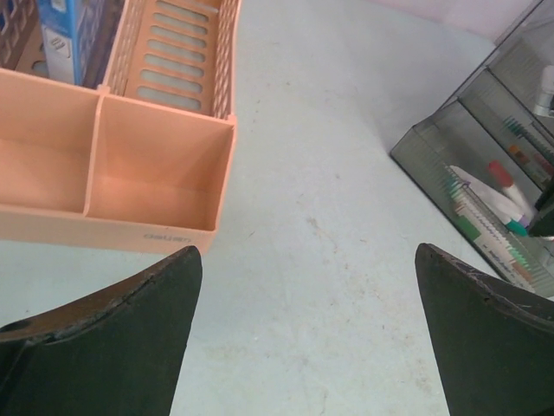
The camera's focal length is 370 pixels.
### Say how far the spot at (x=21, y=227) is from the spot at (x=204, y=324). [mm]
132 mm

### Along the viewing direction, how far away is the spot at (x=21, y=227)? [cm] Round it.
25 cm

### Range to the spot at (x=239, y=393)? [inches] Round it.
10 in

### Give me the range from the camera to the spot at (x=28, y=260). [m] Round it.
0.26 m

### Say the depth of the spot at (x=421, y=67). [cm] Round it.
60 cm

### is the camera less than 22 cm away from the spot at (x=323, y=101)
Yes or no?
no

